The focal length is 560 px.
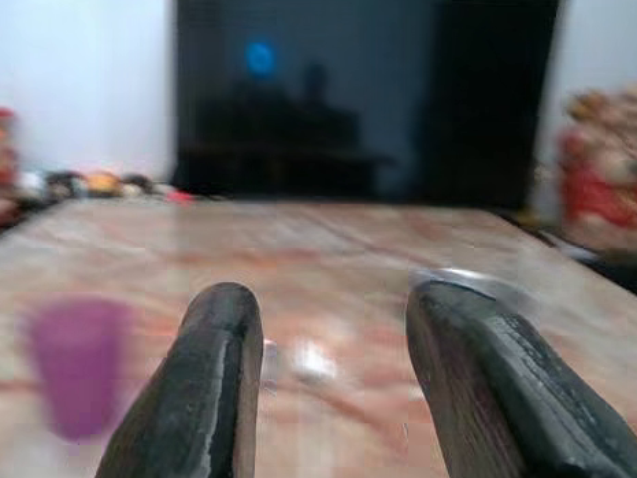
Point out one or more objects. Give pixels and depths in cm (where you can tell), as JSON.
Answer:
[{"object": "bowl", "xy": [463, 277]}, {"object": "cup", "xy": [78, 366]}, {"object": "spoon", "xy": [311, 358], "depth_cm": 47.5}]

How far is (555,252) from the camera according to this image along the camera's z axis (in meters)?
0.899

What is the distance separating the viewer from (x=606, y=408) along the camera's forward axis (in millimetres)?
65

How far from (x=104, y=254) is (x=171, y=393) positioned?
750 millimetres

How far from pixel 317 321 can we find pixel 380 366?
0.101 meters

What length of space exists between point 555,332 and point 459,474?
0.543 m

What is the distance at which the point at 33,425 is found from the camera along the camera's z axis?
0.362m

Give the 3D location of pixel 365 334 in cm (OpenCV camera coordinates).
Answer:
(4.4, 9.2, 52.9)

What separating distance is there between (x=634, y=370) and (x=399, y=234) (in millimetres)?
459

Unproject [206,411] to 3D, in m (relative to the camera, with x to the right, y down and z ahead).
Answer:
(-0.012, 0.019, 0.060)

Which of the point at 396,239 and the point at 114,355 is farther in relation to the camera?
the point at 396,239

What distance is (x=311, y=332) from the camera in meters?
0.527

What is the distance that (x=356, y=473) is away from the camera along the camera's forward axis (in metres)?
0.339

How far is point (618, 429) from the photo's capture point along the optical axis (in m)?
0.063

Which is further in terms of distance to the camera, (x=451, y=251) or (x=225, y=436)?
(x=451, y=251)

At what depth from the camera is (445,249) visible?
862 millimetres

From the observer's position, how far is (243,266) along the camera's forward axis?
2.395ft

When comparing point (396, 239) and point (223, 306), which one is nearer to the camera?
point (223, 306)
